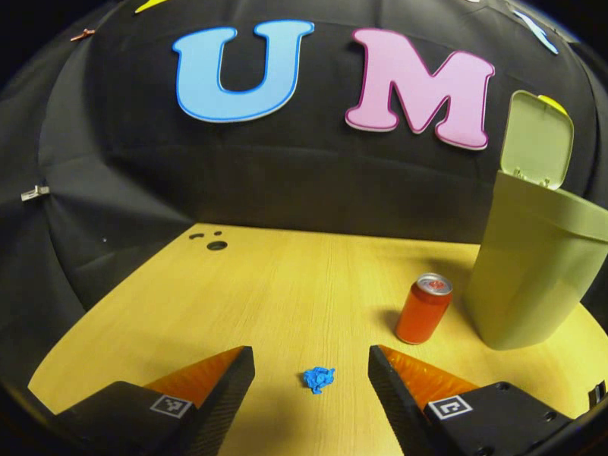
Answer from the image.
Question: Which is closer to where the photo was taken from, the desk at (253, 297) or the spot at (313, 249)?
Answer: desk at (253, 297)

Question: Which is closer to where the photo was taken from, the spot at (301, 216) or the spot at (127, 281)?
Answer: spot at (127, 281)

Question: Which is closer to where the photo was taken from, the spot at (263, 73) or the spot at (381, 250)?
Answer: spot at (263, 73)

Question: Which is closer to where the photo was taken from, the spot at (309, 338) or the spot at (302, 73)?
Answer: spot at (309, 338)

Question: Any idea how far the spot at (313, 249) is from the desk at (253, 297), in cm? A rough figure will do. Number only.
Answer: 23

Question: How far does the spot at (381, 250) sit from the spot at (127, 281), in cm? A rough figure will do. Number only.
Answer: 60

